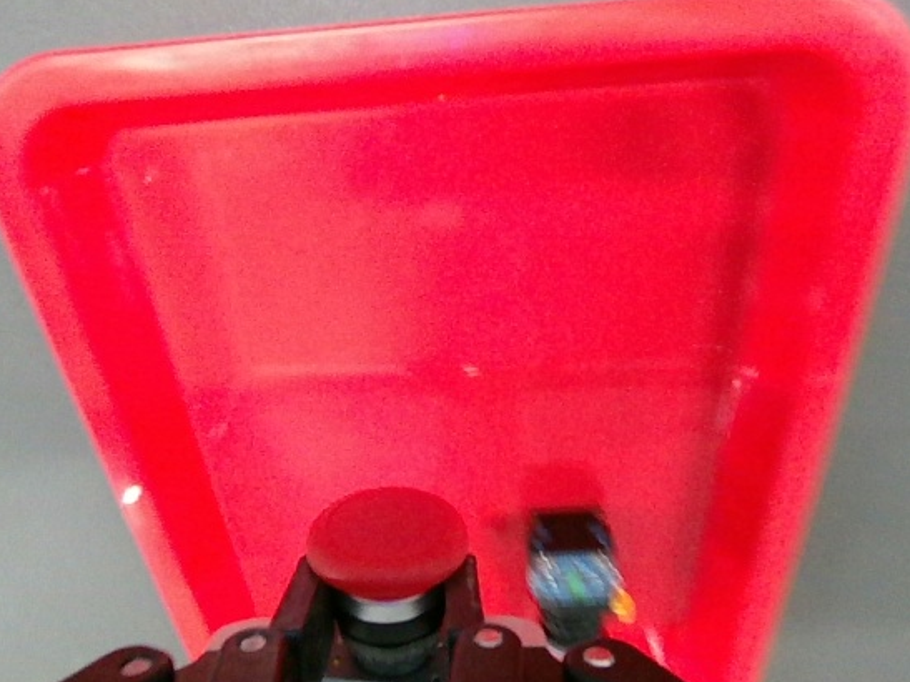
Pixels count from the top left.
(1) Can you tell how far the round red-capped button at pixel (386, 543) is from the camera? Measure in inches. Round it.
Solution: about 6 in
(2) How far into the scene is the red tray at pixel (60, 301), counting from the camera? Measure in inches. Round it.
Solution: about 9 in
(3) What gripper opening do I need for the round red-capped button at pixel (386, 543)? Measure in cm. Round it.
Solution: about 4 cm
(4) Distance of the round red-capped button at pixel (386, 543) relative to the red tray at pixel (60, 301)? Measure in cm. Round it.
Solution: about 15 cm
